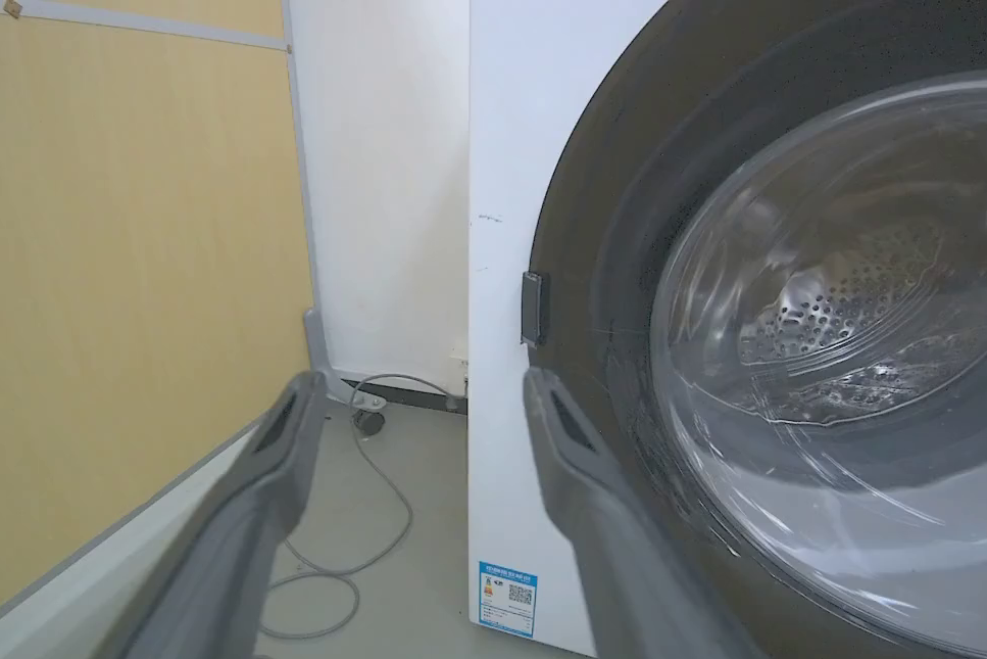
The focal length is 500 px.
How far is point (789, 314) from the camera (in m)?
0.408
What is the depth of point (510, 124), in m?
0.378
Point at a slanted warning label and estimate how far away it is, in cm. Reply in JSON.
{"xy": [508, 589], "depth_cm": 58.6}
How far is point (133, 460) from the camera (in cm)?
76.0
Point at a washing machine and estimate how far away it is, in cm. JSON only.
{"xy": [781, 175], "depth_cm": 34.3}
